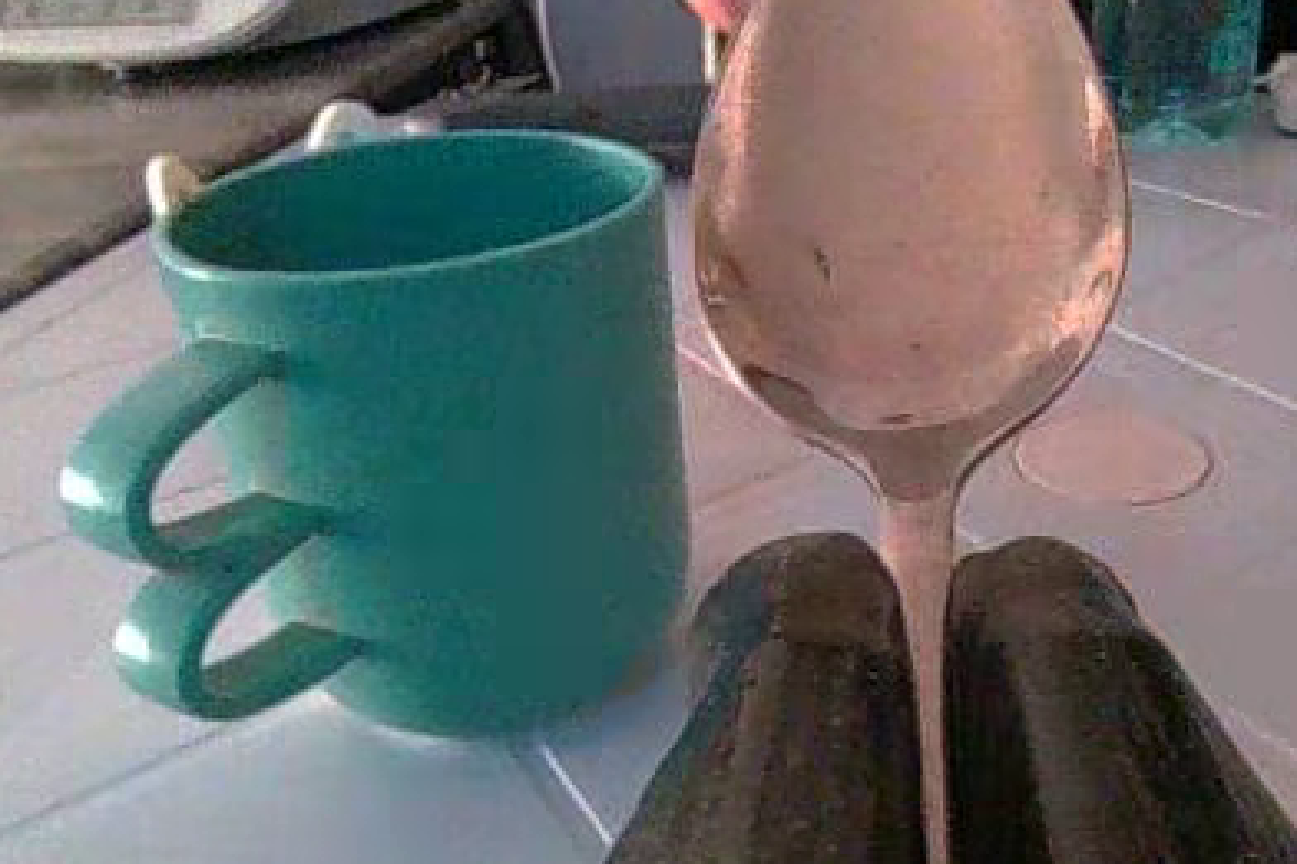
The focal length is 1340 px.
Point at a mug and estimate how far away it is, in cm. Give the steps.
Location: (431, 418)
Edges: (84, 433), (679, 433)
Apparent size = 679 - 84 = 595 px
Real size ≈ 8.7 cm
Depth = focal length · real size / apparent size = 1340 · 8.7 / 595 = 19.6 cm
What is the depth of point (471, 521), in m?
0.20
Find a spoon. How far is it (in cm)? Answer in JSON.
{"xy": [914, 173], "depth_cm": 12.4}
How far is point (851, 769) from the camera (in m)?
0.07
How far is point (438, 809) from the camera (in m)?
0.22
